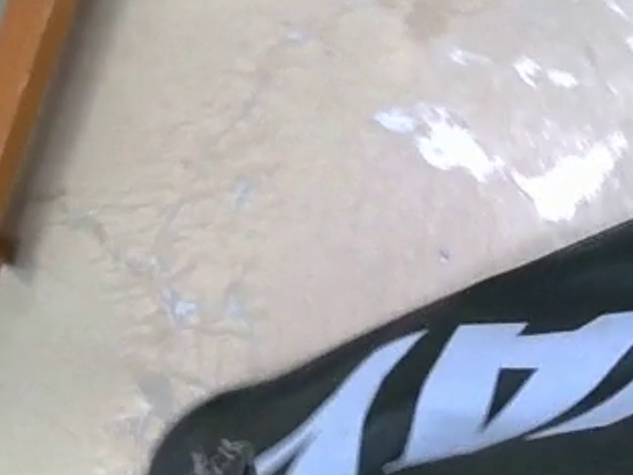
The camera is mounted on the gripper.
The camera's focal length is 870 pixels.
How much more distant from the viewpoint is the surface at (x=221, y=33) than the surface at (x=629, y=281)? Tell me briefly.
The gap is 8.0 centimeters.
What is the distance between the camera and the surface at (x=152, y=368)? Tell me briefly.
31.5 centimeters or so.
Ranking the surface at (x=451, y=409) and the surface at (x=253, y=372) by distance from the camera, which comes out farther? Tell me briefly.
The more distant is the surface at (x=253, y=372).
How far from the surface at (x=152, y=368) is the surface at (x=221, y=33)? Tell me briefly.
Approximately 11.7 centimeters.
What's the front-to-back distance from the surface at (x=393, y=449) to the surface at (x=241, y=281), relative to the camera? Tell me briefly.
6.1 centimeters behind.
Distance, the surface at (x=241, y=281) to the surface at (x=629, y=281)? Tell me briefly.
I get 13.0 centimeters.
